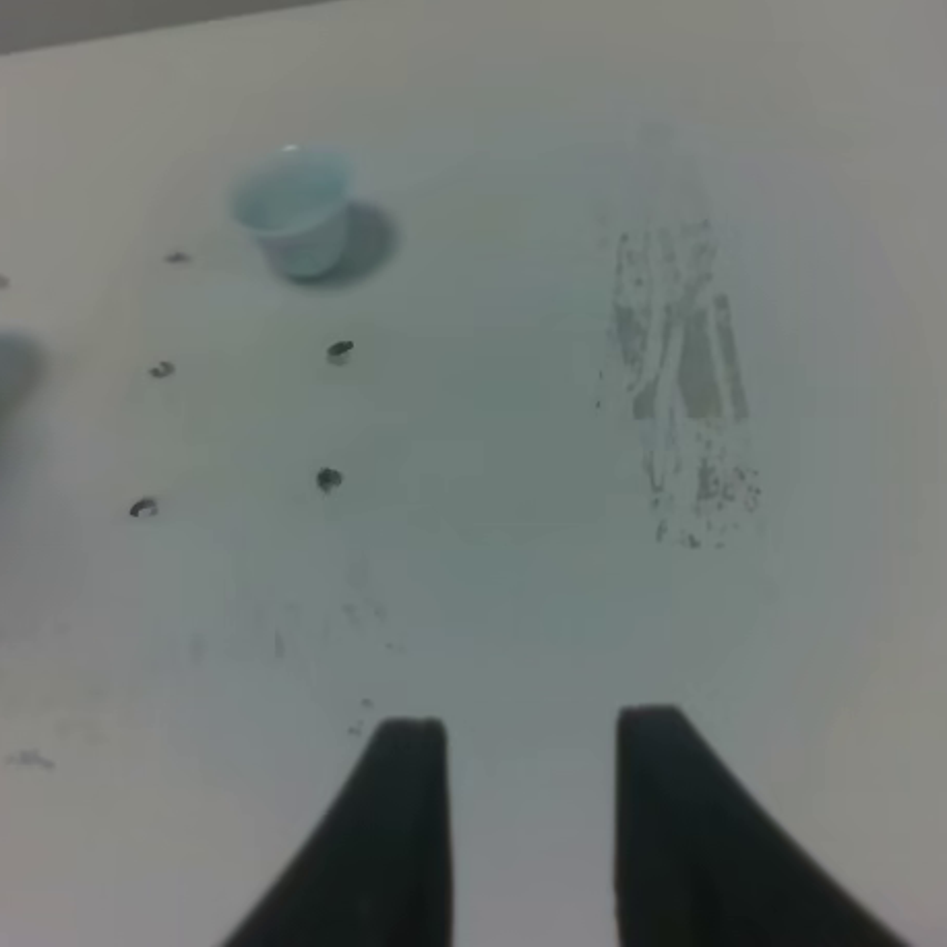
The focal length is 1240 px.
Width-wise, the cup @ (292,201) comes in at 49 millimeters.
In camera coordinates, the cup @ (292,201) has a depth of 539 millimeters.
